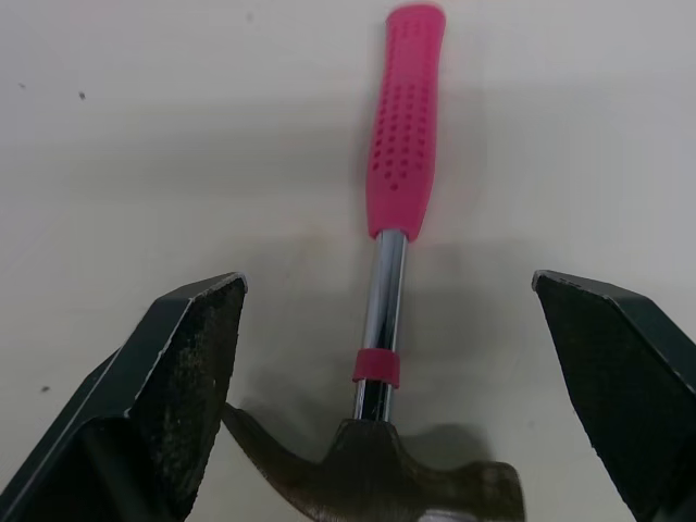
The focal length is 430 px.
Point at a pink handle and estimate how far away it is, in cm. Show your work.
Position in the image: (402, 151)
Edge pixels: (377, 117), (435, 124)
Size in the image = √((435 - 377)² + (124 - 117)²) = 58 px
Physical size ≈ 2.0 cm
Depth = focal length × physical size / size in the image = 430 × 2.0 / 58 = 14.8 cm
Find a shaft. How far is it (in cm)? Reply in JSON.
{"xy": [373, 394], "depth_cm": 10.8}
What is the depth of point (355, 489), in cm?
8.7
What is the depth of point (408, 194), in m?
0.134
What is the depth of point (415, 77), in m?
0.153
